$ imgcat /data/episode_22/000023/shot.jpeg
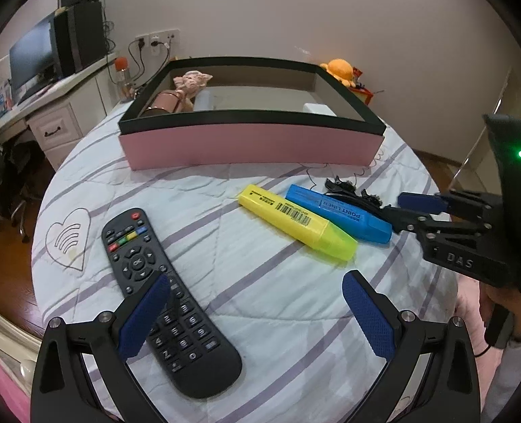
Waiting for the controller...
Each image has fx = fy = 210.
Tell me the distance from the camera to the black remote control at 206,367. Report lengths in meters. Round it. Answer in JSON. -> {"answer_m": 0.09}
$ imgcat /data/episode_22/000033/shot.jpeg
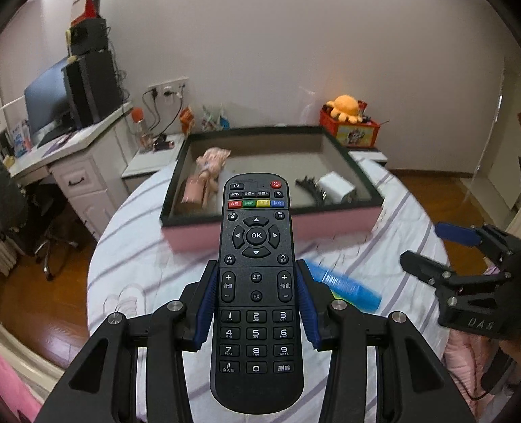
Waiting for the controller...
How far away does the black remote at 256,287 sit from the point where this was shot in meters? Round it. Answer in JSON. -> {"answer_m": 0.10}
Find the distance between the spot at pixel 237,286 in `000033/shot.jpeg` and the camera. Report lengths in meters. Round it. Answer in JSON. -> {"answer_m": 0.10}
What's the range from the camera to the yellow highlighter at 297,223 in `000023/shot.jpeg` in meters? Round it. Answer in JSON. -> {"answer_m": 0.16}
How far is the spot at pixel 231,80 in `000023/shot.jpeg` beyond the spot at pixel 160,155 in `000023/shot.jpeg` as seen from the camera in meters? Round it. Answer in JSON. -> {"answer_m": 0.14}
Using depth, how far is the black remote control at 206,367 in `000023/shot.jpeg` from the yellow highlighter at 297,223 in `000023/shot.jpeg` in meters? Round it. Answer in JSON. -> {"answer_m": 0.12}
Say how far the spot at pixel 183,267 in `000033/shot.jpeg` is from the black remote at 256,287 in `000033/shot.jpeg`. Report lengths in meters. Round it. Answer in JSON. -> {"answer_m": 0.16}
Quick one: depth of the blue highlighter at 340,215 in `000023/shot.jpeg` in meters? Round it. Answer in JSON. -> {"answer_m": 0.17}
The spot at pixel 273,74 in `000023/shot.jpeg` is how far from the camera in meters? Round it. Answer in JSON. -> {"answer_m": 0.33}
